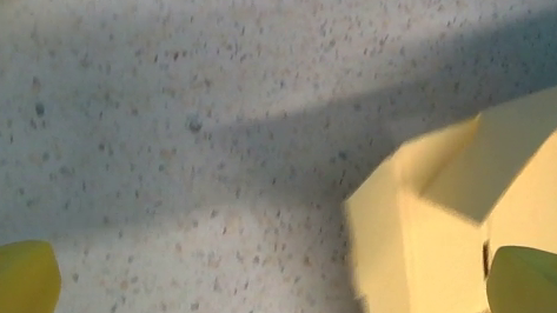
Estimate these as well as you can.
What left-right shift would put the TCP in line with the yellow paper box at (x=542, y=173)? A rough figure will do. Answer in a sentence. With respect to the gripper tips, the lateral displacement of the yellow paper box at (x=542, y=173) is 5in right.
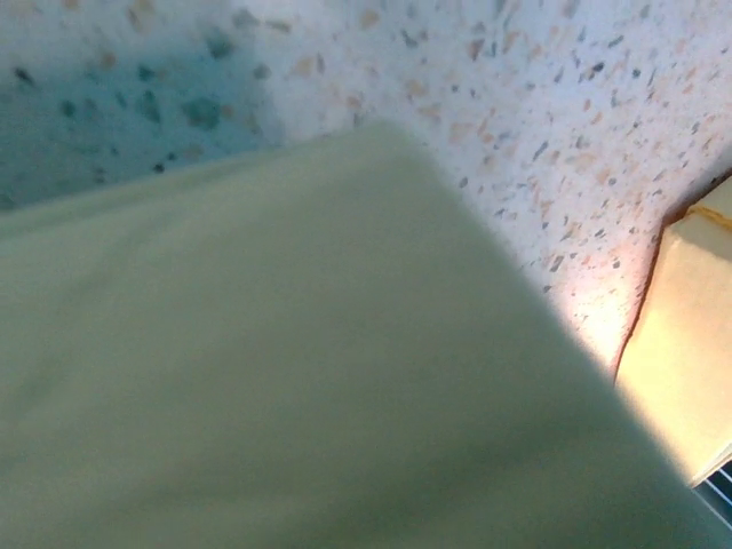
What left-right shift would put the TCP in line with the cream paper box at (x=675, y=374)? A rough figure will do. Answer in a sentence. With respect to the gripper tips, the lateral displacement of the cream paper box at (x=675, y=374) is 4in right.
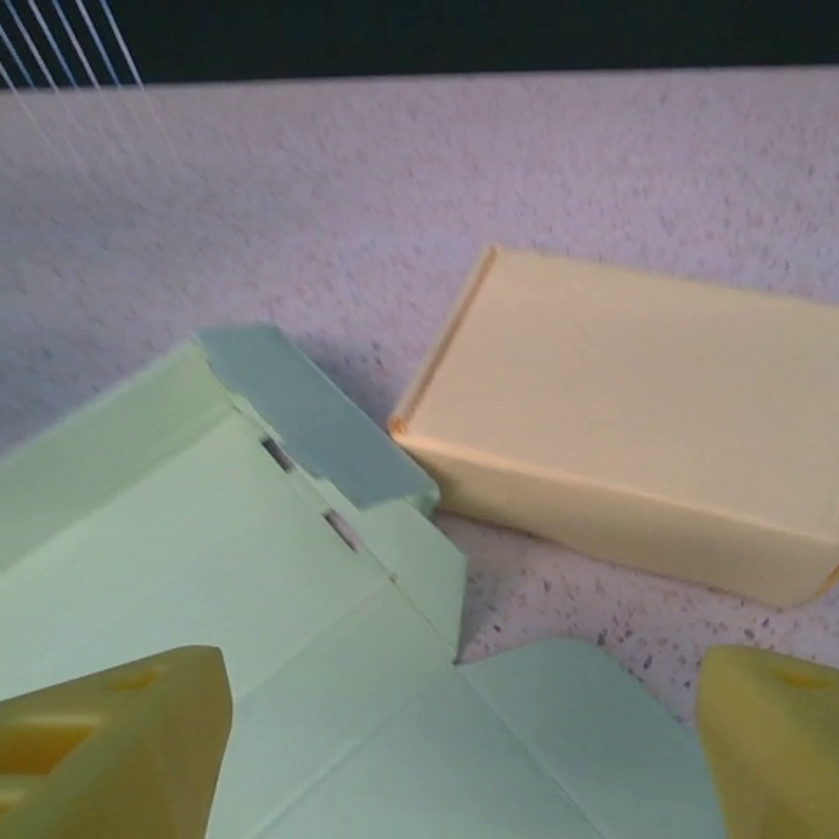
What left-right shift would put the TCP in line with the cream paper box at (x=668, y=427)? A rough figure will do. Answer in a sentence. With respect to the gripper tips, the lateral displacement of the cream paper box at (x=668, y=427) is 3in right.
